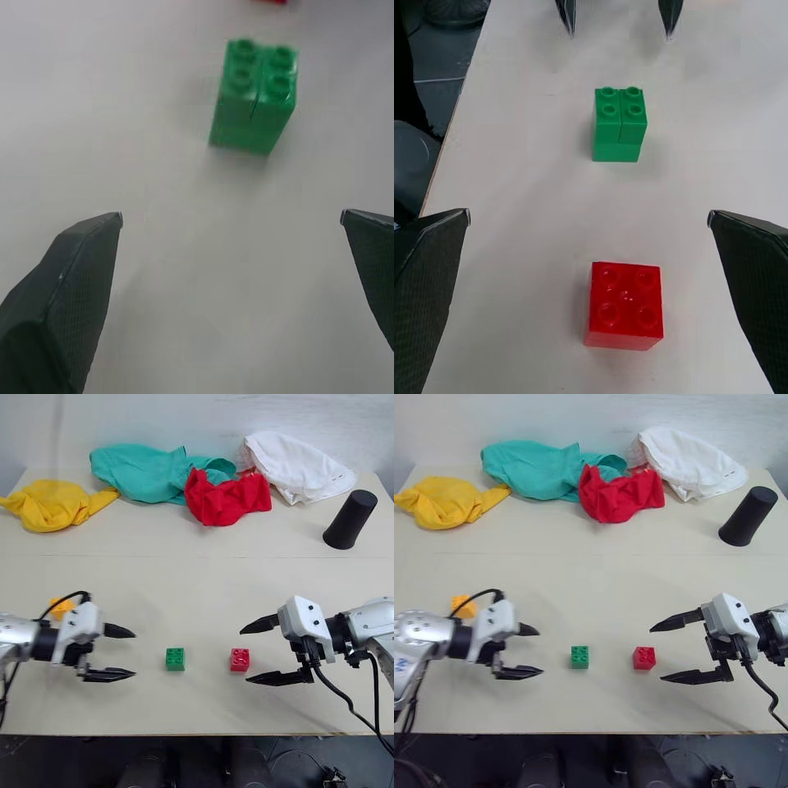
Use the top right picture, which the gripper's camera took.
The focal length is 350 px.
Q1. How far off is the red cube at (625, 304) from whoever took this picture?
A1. Around 15.0 centimeters.

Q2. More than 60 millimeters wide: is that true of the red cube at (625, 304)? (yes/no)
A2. No.

